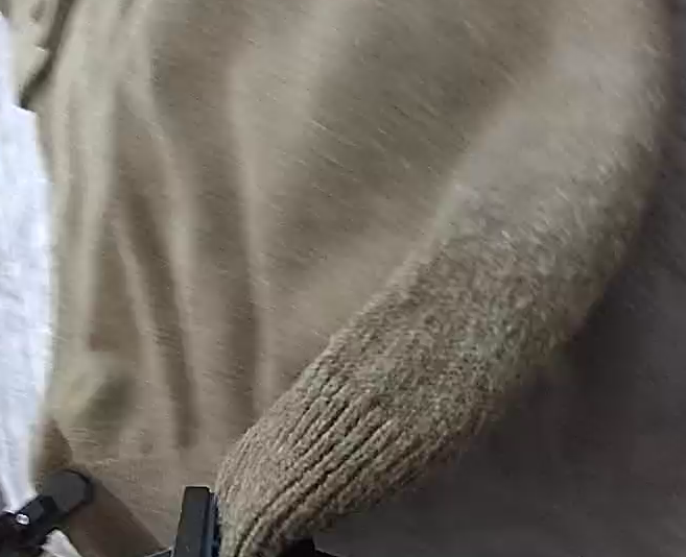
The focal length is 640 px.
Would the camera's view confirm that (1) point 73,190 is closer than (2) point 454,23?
No

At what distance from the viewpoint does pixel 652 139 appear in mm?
106

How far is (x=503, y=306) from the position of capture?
103 mm

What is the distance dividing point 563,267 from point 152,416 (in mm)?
216

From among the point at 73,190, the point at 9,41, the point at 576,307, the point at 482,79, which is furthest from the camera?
the point at 9,41

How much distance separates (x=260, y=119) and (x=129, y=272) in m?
0.129

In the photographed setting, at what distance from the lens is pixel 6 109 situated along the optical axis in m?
0.495

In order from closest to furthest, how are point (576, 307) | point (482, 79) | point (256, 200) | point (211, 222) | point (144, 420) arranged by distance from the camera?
point (576, 307) < point (482, 79) < point (256, 200) < point (211, 222) < point (144, 420)

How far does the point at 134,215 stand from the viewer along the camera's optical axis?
279 mm

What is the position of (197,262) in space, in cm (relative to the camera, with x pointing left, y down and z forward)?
(5.3, -0.6, 23.3)

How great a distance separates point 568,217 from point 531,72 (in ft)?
0.111

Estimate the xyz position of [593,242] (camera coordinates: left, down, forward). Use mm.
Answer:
(-44, -7, 107)

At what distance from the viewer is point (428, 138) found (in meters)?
0.143

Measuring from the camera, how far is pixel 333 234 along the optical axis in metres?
0.169

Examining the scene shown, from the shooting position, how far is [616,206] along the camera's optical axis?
0.353 feet

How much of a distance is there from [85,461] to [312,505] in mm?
243

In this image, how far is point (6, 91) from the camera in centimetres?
49.1

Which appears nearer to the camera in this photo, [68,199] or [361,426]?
[361,426]

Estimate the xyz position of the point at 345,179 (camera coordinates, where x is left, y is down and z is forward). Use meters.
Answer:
(-0.001, -0.025, 0.162)

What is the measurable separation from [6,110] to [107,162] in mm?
285

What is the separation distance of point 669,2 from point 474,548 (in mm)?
147

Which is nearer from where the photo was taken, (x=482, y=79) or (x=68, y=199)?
(x=482, y=79)

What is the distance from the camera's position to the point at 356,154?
158 mm
